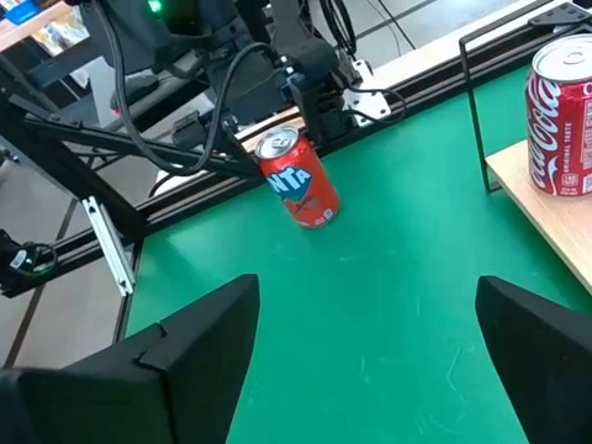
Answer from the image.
depth at the spot at pixel (327, 329): 412 mm
distance the spot at pixel (327, 329) to the spot at pixel (291, 301): 61 mm
the spot at pixel (291, 301) camera range: 456 mm
depth of the spot at pixel (327, 313): 425 mm
farther target (the spot at pixel (337, 381), the spot at pixel (201, 305)): the spot at pixel (337, 381)
